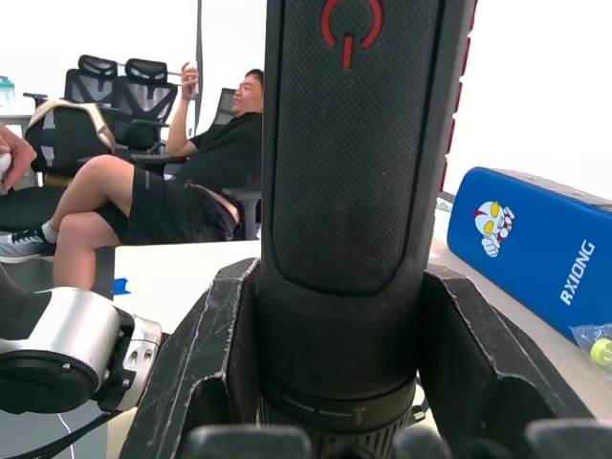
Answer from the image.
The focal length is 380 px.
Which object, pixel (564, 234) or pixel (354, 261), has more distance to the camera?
The farther one is pixel (564, 234).
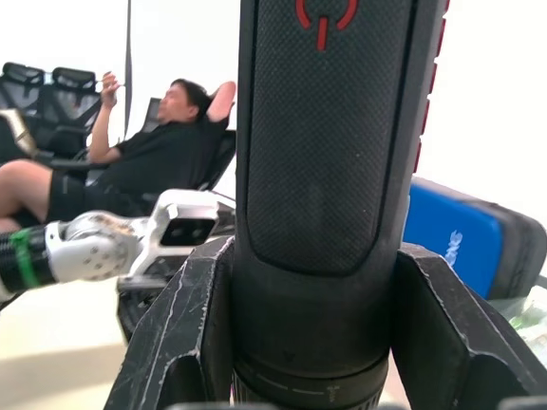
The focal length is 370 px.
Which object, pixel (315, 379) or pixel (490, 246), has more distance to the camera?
The farther one is pixel (490, 246).
